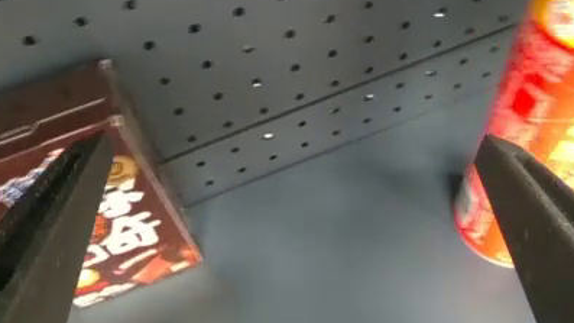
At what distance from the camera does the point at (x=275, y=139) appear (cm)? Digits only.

32.4

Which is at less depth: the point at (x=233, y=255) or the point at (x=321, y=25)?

point at (x=321, y=25)

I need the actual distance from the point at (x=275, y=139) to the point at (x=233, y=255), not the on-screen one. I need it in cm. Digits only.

8.4

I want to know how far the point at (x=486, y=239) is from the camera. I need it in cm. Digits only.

29.8

